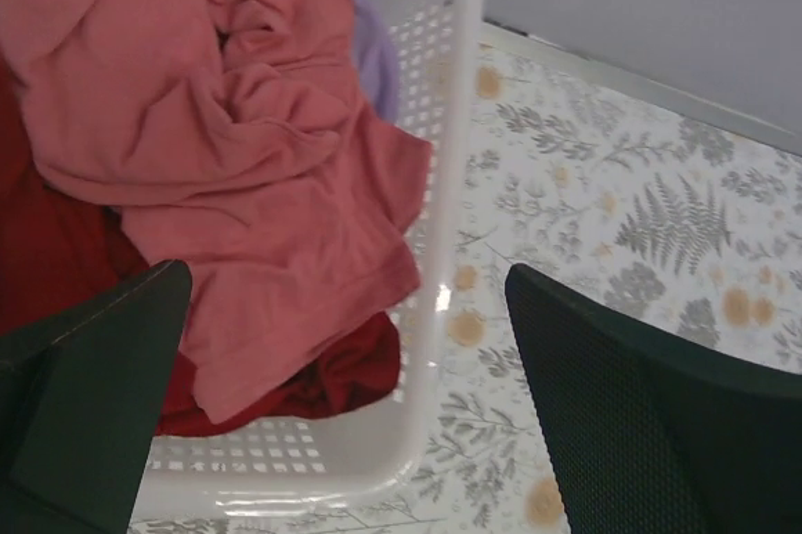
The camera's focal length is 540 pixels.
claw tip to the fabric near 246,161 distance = 12.1 cm
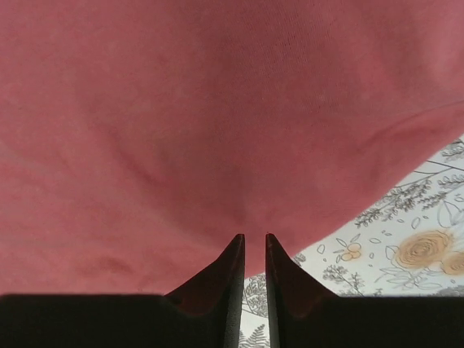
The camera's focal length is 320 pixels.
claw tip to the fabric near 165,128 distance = 6.4 cm
